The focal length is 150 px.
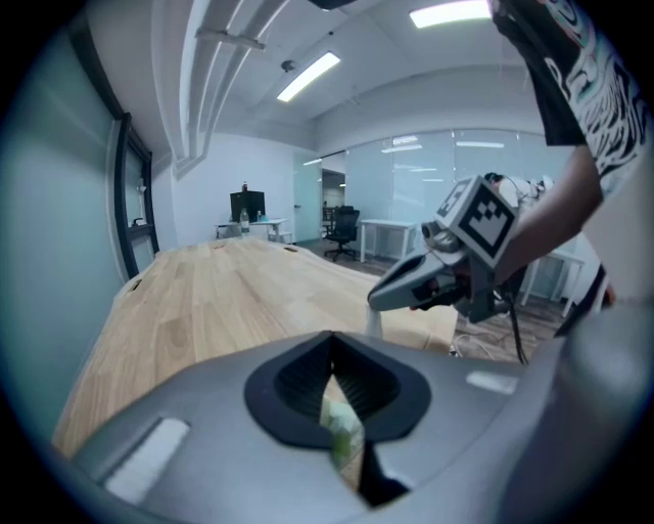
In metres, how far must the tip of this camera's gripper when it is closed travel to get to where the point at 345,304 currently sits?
0.223

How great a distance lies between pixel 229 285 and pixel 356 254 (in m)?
3.103

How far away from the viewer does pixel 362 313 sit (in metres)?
0.294

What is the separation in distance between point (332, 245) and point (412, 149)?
2.819 meters

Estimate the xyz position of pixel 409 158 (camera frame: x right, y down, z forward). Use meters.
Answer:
(1.485, -1.833, 2.420)

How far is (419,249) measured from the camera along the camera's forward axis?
20.4 cm

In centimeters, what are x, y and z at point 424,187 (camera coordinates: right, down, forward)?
(169.5, -122.1, 238.1)

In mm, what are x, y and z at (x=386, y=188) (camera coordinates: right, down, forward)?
(1156, -1366, 2892)

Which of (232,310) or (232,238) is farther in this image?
(232,238)

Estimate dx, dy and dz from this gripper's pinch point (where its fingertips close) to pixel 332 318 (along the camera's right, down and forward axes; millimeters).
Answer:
(-3, 66, 169)

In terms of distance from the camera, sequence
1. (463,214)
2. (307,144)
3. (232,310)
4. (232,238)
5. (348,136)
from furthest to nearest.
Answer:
(307,144) → (348,136) → (232,238) → (232,310) → (463,214)

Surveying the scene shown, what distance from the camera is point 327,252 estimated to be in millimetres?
3311

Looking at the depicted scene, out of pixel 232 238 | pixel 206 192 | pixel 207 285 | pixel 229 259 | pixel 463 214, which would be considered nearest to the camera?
pixel 463 214

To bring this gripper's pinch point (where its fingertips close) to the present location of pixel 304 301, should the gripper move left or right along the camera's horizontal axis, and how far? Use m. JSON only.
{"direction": "left", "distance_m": 0.066}

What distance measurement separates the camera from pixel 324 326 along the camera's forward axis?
0.846 feet

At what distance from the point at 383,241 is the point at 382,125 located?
243.5cm

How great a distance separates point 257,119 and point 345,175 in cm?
246.5

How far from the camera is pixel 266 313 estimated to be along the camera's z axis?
0.937 ft

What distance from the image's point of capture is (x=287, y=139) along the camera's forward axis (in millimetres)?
3208

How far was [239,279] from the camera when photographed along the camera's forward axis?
16.75 inches

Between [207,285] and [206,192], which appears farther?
[206,192]

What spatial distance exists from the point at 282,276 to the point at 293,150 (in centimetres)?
408.1

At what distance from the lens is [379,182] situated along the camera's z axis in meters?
2.956

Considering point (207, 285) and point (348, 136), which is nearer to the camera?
point (207, 285)

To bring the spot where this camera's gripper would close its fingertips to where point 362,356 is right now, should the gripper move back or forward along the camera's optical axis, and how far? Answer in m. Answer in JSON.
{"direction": "back", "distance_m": 0.036}

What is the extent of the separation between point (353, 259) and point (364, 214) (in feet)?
3.577

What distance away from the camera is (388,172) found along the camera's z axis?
9.081 feet
